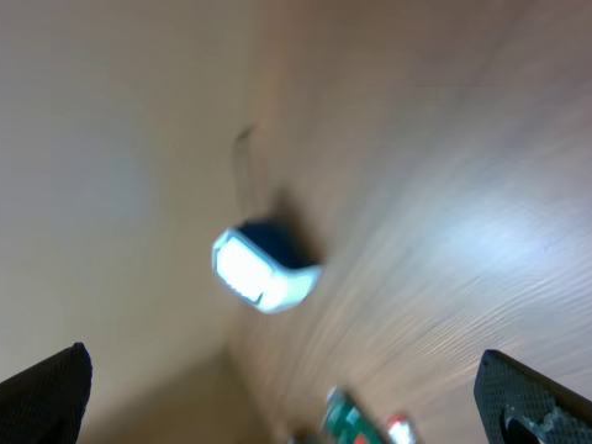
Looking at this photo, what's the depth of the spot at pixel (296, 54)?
16.3 in
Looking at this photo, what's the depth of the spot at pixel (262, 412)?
43.6 in
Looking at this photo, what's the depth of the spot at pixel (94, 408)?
40.4 in
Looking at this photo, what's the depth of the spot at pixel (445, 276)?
13.7 in
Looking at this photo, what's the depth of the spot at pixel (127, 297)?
27.7 in
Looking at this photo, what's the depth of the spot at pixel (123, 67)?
14.7 in
